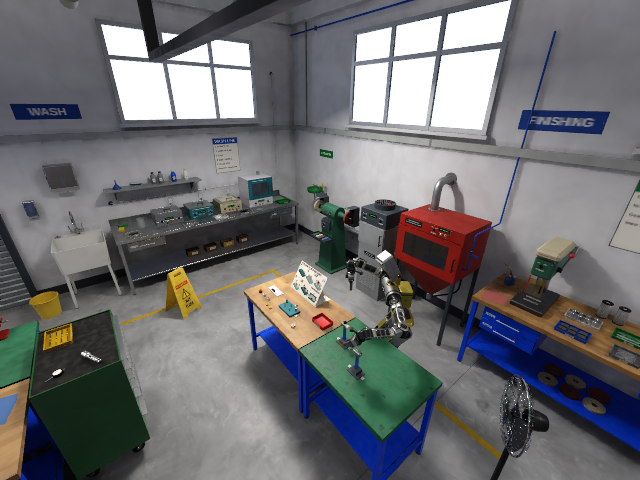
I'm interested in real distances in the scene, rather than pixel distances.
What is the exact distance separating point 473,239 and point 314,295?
1694 millimetres

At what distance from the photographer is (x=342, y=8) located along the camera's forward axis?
3994 mm

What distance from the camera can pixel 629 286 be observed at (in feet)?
8.094

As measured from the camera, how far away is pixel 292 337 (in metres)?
2.401

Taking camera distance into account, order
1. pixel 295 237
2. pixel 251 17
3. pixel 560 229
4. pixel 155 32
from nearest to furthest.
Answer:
pixel 251 17 < pixel 560 229 < pixel 155 32 < pixel 295 237

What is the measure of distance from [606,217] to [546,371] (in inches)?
60.17

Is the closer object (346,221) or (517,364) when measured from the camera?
(517,364)

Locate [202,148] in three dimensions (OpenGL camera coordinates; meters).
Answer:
(-1.915, 1.491, -4.776)

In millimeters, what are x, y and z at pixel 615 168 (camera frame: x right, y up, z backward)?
(2340, 566, -2321)

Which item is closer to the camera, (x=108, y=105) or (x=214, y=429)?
(x=214, y=429)

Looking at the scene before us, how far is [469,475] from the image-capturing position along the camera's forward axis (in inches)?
87.26

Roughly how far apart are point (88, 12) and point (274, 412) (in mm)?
4933

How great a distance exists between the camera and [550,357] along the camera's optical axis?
3008mm

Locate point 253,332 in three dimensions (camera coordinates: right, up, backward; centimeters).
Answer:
(-72.7, -101.1, -320.4)

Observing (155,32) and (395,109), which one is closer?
(155,32)

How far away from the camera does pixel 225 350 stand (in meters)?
3.312

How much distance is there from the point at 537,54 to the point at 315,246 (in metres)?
4.146

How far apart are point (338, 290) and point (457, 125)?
2.643m

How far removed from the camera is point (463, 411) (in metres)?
2.679

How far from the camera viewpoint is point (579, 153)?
2.504m

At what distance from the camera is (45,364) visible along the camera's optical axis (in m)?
1.935

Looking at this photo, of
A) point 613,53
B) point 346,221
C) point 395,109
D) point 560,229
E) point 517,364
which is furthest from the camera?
point 346,221

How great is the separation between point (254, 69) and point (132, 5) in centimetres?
173.4
